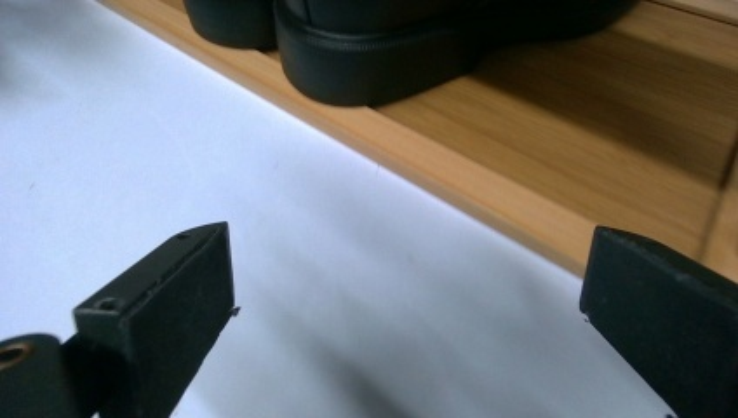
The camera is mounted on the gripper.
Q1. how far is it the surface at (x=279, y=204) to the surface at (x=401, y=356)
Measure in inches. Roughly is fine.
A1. approximately 3 in

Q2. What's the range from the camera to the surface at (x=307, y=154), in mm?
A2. approximately 184 mm

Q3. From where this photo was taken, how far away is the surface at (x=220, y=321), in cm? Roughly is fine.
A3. approximately 8 cm

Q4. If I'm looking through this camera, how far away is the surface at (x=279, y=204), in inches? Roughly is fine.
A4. approximately 7 in

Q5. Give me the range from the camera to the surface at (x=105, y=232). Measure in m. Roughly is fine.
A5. approximately 0.17 m

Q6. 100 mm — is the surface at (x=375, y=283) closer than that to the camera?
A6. no

